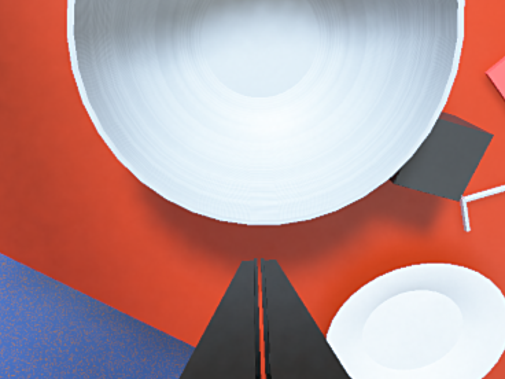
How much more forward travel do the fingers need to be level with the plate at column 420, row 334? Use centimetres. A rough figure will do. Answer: Estimated 20 cm.
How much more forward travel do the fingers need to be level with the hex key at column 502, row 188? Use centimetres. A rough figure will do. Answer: Estimated 20 cm.
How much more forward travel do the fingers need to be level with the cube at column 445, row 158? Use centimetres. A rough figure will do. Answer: Estimated 15 cm.
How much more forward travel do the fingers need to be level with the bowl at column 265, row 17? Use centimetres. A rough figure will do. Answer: Estimated 20 cm.
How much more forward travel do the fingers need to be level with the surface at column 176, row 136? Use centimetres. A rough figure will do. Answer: Estimated 16 cm.
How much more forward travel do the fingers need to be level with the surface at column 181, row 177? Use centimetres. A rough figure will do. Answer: Estimated 14 cm.
